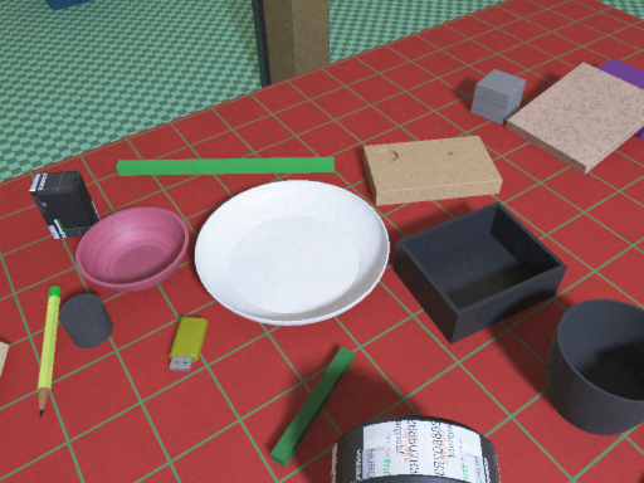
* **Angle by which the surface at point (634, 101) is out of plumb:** 77 deg
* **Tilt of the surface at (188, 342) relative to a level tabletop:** 0 deg
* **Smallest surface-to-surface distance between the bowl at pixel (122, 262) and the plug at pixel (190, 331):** 33 mm
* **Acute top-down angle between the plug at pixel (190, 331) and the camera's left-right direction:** 85 deg
